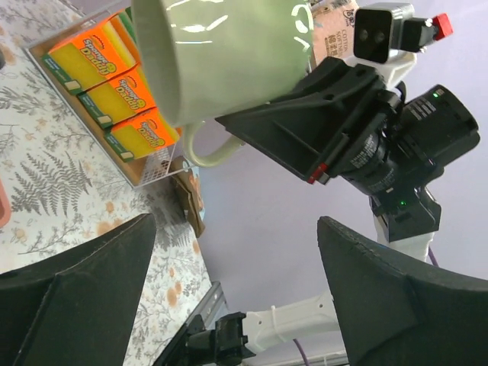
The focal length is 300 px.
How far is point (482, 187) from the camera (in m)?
0.76
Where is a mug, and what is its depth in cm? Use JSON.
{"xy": [219, 57], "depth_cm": 15.0}
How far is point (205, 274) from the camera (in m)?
0.84
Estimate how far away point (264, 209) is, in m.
0.86
